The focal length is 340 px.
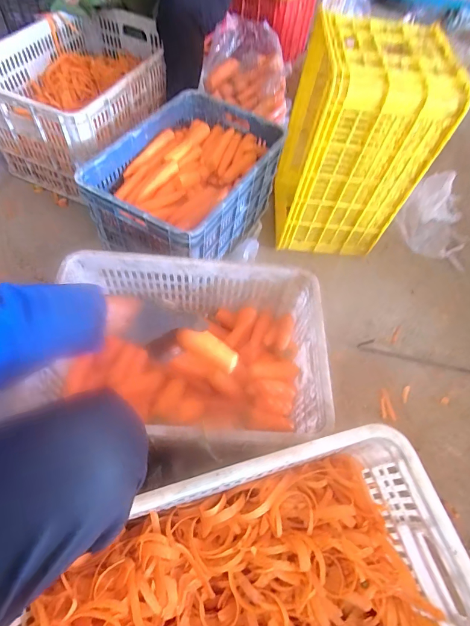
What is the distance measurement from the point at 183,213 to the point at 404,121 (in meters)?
0.56

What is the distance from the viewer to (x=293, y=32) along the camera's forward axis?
1744 millimetres

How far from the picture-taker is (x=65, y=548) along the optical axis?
297 millimetres

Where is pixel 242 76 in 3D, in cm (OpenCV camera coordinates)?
(2.6, -86.0, 125.2)

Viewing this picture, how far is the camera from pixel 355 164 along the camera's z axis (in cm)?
85.8

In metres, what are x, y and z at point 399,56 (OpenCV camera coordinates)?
(0.368, -0.574, 0.781)

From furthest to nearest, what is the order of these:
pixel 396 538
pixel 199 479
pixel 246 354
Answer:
pixel 246 354
pixel 396 538
pixel 199 479

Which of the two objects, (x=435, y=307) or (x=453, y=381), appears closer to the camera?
(x=453, y=381)

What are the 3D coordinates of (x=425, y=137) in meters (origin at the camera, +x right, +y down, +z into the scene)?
(0.438, -0.405, 0.805)

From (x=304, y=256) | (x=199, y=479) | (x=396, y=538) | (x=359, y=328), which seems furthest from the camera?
(x=304, y=256)

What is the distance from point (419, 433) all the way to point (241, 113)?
1.07 metres

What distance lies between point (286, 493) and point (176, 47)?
1426 millimetres

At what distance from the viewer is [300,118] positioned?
1152mm

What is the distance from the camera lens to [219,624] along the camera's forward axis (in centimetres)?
51.5

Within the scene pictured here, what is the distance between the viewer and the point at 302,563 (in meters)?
0.54

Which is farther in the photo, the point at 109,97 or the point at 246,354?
the point at 109,97

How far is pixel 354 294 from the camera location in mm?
1088

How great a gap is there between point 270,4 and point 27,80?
3.705ft

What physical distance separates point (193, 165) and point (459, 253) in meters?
0.97

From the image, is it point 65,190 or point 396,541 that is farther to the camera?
point 65,190

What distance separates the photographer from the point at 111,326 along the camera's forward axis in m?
0.50

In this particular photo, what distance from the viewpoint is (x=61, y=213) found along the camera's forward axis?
3.840ft

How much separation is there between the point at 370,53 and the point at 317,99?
335 mm
